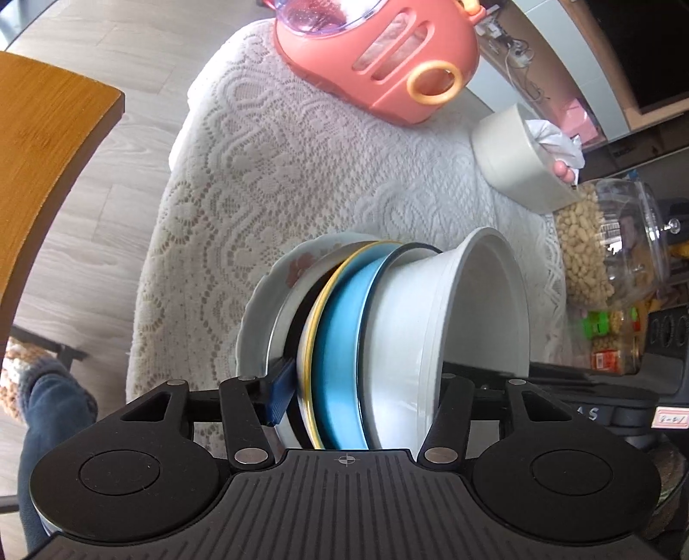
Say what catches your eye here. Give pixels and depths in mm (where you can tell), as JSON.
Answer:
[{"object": "blue plate", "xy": [339, 344]}, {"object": "yellow-rimmed plate", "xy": [308, 341]}, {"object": "floral plate", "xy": [267, 310]}, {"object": "wooden chair", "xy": [38, 142]}, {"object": "white bowl", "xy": [469, 310]}, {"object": "cream tub", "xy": [512, 159], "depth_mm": 394}]

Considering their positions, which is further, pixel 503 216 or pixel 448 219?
pixel 503 216

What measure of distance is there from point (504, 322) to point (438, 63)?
0.241m

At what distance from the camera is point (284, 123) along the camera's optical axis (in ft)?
0.876

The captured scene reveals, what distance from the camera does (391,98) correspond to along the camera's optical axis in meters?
0.294

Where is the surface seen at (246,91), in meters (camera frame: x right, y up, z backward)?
(-0.093, 0.180, -0.251)

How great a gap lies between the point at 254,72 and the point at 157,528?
34.1cm

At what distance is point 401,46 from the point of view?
0.234m

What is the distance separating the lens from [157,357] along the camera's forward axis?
0.586 ft

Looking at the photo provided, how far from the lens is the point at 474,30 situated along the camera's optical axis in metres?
0.239

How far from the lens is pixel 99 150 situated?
0.490 metres

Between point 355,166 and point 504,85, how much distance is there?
163.0 cm

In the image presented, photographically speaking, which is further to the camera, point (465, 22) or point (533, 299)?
point (533, 299)

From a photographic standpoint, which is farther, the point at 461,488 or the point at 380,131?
the point at 380,131

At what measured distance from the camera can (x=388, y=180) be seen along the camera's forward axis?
0.325 meters

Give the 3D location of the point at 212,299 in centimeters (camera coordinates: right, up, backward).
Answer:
(-9.1, -1.0, -20.7)

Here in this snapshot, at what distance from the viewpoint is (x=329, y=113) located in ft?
0.987

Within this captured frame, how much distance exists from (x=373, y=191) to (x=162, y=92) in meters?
0.660
